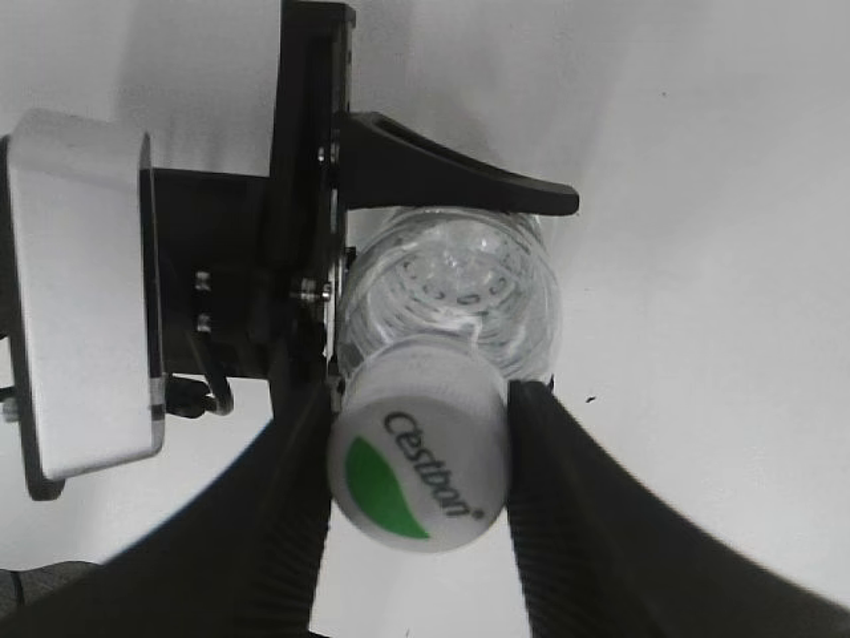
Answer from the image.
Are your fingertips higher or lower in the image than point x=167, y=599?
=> higher
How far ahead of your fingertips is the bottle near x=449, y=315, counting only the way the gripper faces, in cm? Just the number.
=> 4.7
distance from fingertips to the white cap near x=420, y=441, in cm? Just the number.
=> 1.7
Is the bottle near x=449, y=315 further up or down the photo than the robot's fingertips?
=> up
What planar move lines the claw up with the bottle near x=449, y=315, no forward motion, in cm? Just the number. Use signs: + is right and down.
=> (0.8, -0.1)
